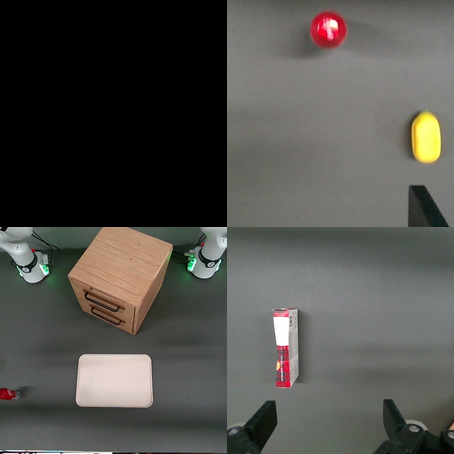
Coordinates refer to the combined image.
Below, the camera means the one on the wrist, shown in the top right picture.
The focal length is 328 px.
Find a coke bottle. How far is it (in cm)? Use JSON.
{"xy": [329, 29], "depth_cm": 40.6}
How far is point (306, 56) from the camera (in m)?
0.566
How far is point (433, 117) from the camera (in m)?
0.549
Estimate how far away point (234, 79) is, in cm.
56.9
